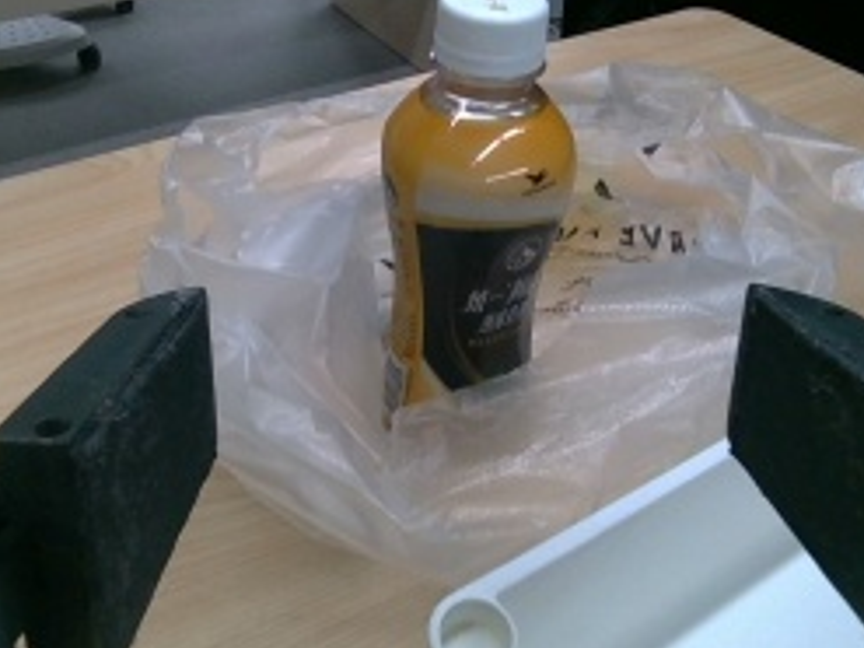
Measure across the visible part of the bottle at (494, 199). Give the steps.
Actual size: about 5.3 cm
Edges: (386, 201), (568, 199)
Size in pixels = sqrt((568 - 386)^2 + (201 - 199)^2) = 182 px
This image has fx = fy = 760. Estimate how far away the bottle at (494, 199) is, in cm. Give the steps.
Depth = focal length * actual size / size in pixels = 760 * 5.3 / 182 = 22.1 cm
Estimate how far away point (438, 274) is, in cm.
23.3
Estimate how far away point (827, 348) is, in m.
0.082
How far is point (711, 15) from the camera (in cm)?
62.9
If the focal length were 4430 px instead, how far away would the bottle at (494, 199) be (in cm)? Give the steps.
Depth = focal length * actual size / size in pixels = 4430 * 5.3 / 182 = 129.0 cm
